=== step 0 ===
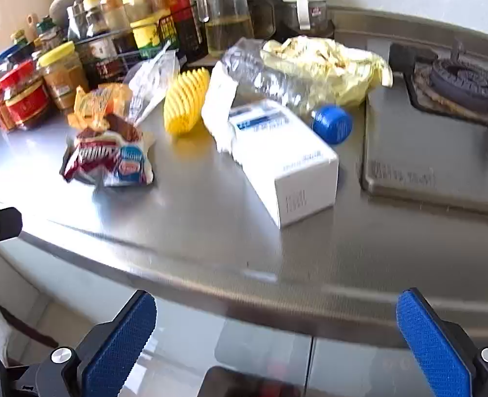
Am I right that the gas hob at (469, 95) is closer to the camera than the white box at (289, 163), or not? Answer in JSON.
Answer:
{"answer": false}
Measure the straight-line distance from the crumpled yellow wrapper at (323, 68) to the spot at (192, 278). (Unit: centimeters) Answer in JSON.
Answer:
{"answer_cm": 25.0}
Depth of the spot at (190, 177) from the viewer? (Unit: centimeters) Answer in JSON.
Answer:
{"answer_cm": 25.4}
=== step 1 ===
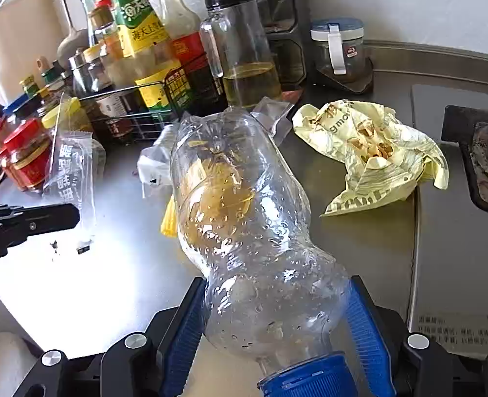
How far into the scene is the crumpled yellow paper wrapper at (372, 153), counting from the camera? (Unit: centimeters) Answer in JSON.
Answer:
{"answer_cm": 22.8}
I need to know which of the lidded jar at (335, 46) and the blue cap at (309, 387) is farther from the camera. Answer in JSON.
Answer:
{"answer": "lidded jar"}
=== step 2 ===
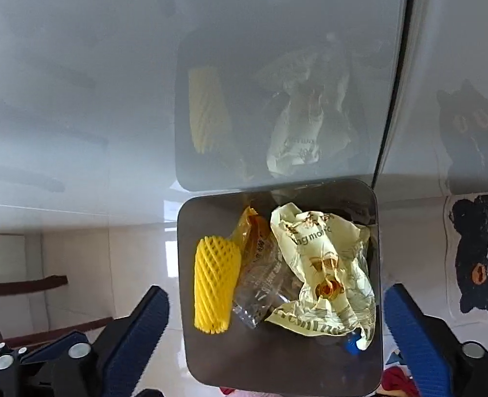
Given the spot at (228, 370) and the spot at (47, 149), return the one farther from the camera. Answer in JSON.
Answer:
{"answer": "spot at (228, 370)"}
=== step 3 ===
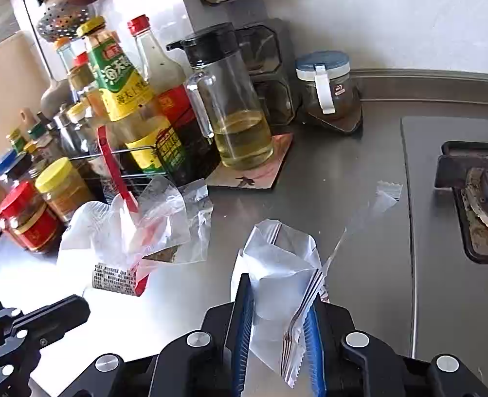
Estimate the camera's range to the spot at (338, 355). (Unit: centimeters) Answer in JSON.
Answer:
{"answer_cm": 7.1}
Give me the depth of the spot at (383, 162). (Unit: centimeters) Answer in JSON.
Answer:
{"answer_cm": 35.3}
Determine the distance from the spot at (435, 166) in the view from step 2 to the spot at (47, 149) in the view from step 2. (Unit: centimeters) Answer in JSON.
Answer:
{"answer_cm": 28.1}
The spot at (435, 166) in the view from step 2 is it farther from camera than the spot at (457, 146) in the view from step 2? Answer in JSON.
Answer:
{"answer": true}
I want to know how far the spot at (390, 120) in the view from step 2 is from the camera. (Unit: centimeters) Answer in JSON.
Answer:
{"answer_cm": 12.2}
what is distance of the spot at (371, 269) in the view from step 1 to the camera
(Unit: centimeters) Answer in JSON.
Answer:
{"answer_cm": 19.6}
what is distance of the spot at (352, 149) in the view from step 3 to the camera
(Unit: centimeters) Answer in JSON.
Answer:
{"answer_cm": 39.1}
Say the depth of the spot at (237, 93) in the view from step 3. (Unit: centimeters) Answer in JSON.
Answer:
{"answer_cm": 35.1}
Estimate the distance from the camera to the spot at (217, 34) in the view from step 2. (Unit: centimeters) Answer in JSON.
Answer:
{"answer_cm": 6.3}
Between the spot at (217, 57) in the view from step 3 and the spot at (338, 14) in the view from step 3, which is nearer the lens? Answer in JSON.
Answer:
{"answer": "spot at (217, 57) in the view from step 3"}
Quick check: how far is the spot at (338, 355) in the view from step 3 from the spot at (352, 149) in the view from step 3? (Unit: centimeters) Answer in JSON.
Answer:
{"answer_cm": 36.0}
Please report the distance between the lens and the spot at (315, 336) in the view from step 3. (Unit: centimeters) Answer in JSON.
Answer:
{"answer_cm": 8.2}
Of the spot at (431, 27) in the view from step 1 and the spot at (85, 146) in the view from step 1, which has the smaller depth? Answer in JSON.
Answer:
{"answer": "spot at (85, 146) in the view from step 1"}
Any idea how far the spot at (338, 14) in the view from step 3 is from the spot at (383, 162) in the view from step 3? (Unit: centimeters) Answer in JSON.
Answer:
{"answer_cm": 27.4}
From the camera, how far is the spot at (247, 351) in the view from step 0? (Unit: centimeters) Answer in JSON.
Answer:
{"answer_cm": 36.5}
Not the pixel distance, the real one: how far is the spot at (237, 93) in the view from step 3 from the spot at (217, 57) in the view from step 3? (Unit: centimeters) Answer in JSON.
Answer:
{"answer_cm": 5.5}
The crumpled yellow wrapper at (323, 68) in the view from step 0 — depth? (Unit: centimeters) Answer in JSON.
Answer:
{"answer_cm": 29.4}
